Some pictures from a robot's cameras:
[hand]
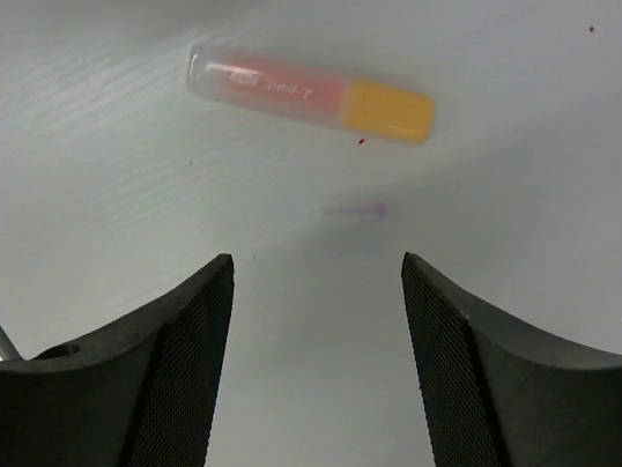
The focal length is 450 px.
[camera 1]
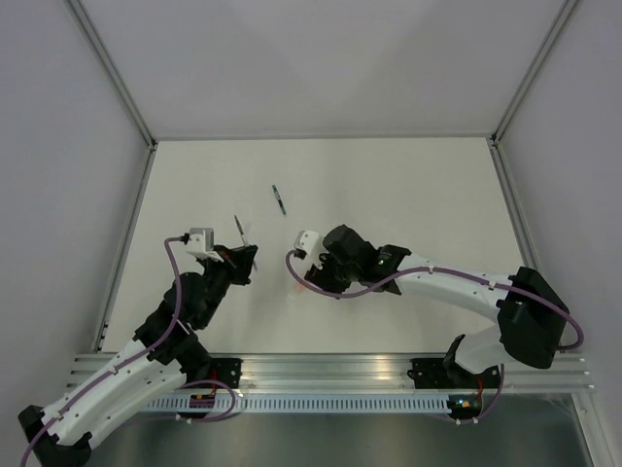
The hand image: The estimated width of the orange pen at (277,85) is 2.5 centimetres.
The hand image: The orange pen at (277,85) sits 21.1 centimetres from the camera.
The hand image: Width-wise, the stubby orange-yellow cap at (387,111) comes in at 2.3 centimetres.
